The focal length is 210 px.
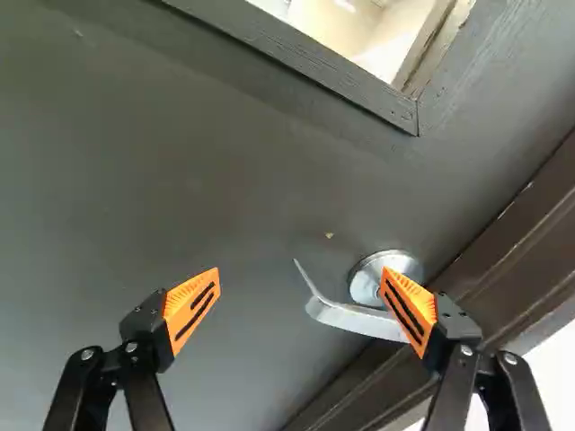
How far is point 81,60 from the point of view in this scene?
136 millimetres

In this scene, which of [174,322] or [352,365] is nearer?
[174,322]

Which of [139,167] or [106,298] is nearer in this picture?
[139,167]

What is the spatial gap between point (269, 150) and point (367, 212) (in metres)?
0.11

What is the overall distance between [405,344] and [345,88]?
0.29 meters

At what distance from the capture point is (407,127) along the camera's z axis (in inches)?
6.46

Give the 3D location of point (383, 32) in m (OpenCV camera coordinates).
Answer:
(0.065, -0.140, 0.154)

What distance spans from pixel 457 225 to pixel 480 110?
4.38 inches

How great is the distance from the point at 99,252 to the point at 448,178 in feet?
1.12

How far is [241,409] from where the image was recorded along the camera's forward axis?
0.40 meters

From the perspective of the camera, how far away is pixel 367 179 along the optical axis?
19.3 cm

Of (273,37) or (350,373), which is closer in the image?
(273,37)

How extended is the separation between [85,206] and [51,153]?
0.153 feet

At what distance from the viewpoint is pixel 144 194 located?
18.5 centimetres

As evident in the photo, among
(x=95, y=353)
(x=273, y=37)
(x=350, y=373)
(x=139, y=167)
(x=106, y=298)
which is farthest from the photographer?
(x=350, y=373)

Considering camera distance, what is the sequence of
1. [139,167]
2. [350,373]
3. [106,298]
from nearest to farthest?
[139,167] < [106,298] < [350,373]

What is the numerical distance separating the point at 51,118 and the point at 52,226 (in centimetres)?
10.0

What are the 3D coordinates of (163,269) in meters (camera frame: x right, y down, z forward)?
(-0.139, 0.048, 0.227)

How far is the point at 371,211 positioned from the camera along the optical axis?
0.21 metres

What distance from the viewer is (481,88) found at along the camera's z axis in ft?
0.53

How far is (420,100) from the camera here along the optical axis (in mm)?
155

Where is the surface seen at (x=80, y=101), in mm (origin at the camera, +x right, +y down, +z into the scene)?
(-151, -86, 148)

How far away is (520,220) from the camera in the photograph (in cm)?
20.0
